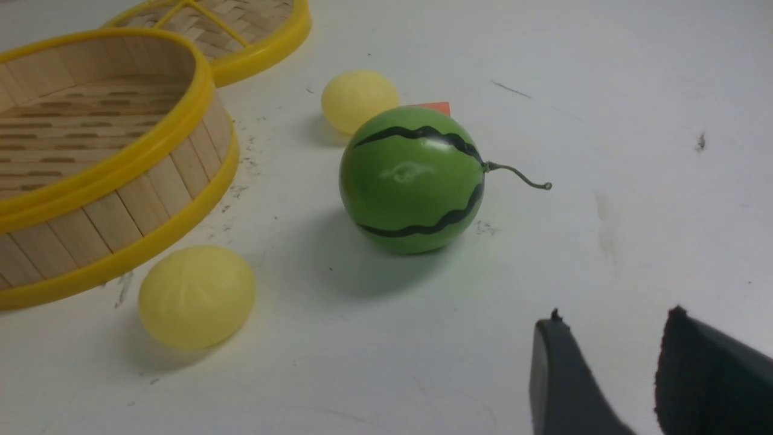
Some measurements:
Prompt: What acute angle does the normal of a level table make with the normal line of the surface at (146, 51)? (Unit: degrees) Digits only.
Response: 82

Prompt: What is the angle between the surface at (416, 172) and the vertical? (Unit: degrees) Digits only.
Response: 40

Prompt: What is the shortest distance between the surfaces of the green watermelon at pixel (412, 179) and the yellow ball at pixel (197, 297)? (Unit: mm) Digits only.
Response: 55

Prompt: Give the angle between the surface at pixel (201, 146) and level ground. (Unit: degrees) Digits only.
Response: 86

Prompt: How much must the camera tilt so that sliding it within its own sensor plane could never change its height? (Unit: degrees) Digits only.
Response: 48

